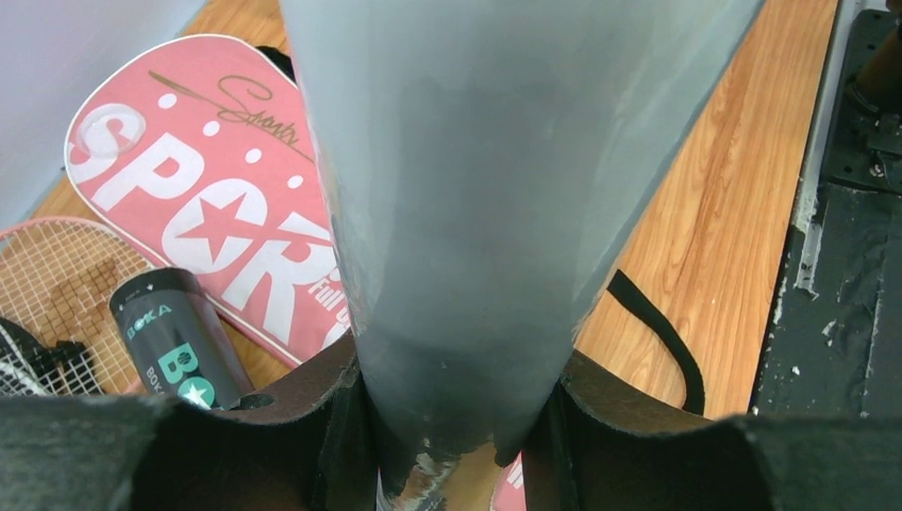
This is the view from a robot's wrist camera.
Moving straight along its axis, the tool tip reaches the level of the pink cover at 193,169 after 11.2 inches.
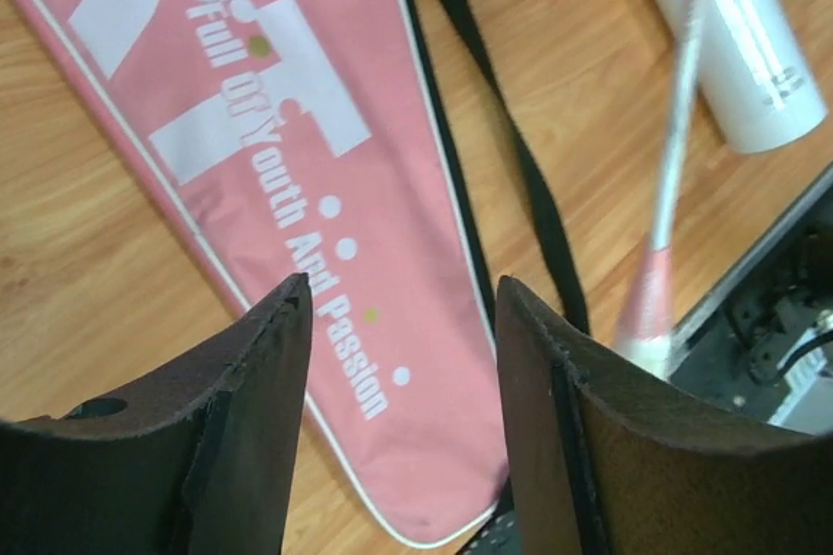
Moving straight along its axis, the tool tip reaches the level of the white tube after 9.6 inches.
